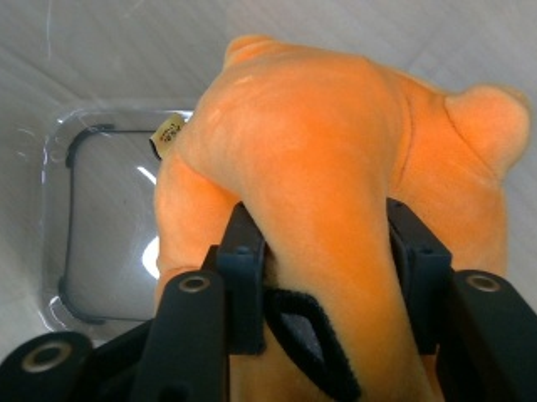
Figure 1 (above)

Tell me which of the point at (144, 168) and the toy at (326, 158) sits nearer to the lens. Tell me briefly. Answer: The toy at (326, 158), it seems.
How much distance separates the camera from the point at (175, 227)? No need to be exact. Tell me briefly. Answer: 10 cm or so.
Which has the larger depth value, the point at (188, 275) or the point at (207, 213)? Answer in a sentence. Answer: I'd go with the point at (207, 213).
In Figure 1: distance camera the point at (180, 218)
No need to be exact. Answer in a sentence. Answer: It's about 10 cm away.
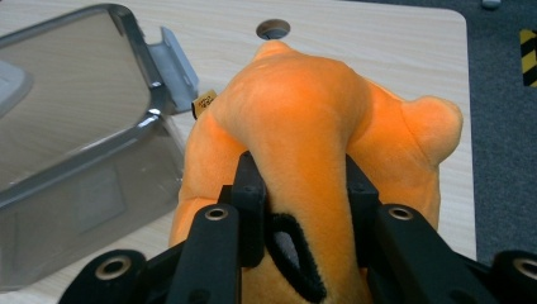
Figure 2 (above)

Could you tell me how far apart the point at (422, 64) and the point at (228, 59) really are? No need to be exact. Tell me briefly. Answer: Looks like 25 cm.
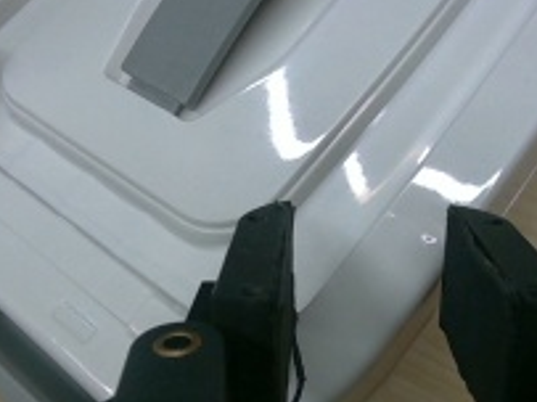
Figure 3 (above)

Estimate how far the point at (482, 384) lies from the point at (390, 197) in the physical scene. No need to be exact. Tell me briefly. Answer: About 4 cm, straight-line.
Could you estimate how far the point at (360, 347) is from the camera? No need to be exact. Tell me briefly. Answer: Estimated at 9 cm.
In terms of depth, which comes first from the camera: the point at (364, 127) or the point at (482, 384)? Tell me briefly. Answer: The point at (482, 384), I think.
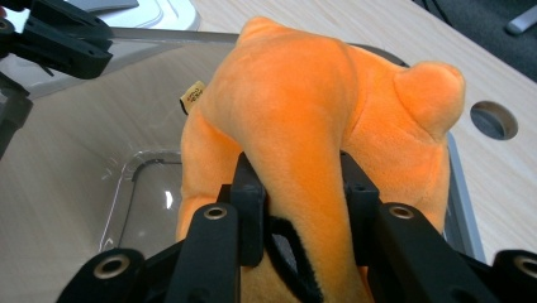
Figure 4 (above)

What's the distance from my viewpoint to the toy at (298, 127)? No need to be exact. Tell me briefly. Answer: Close to 8 cm.
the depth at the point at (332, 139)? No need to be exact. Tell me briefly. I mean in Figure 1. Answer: About 8 cm from the camera.
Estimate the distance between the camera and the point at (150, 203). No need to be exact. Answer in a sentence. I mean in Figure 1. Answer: That's 20 cm.
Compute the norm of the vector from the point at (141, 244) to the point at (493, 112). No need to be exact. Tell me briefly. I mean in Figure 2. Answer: Close to 122 cm.
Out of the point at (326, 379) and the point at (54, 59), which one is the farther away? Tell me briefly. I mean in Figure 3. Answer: The point at (54, 59), I'd say.
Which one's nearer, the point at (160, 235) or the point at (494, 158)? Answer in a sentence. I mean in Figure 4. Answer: The closer one is the point at (160, 235).
